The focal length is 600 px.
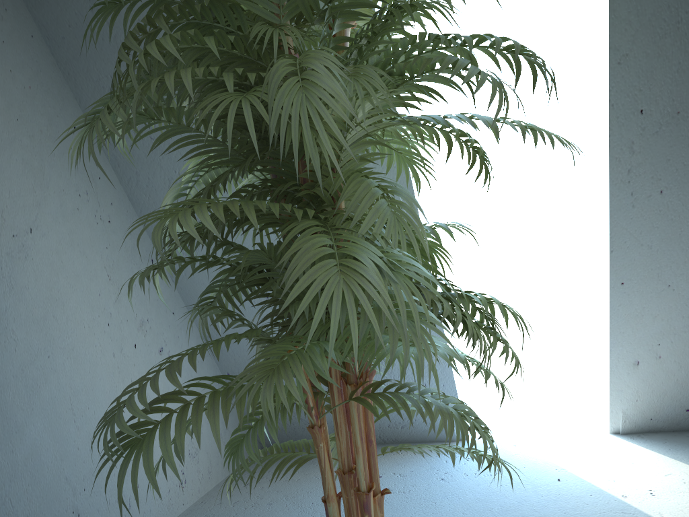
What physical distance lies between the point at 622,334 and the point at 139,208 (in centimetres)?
203

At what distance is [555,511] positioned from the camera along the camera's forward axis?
2060mm

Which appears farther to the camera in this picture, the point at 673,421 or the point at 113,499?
the point at 673,421

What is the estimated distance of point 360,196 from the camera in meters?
0.95

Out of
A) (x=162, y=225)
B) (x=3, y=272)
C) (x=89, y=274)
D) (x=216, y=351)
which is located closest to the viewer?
(x=162, y=225)

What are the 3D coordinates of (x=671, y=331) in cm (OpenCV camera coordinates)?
(132, 29, 240)

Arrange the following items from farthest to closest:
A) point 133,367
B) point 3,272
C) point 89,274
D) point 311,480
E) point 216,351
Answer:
1. point 311,480
2. point 133,367
3. point 89,274
4. point 3,272
5. point 216,351

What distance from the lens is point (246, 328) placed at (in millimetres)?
2728

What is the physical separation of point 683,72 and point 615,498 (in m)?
1.44

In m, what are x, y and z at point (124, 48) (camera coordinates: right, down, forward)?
(-0.39, -0.37, 1.06)

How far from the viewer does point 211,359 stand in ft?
9.39

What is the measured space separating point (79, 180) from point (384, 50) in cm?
144

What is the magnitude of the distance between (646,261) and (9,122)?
223 centimetres

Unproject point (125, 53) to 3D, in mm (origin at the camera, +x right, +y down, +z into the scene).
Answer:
(-367, -343, 999)

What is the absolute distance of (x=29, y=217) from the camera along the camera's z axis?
6.10ft

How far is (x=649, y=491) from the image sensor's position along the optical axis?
2137mm

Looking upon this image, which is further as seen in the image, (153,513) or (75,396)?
(153,513)

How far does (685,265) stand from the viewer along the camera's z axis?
2210mm

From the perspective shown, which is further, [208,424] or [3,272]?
[208,424]

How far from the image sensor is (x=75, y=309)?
6.59 ft

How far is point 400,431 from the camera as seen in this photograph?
9.91ft

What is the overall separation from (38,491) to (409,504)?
1.28 metres

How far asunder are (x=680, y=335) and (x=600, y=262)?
426mm
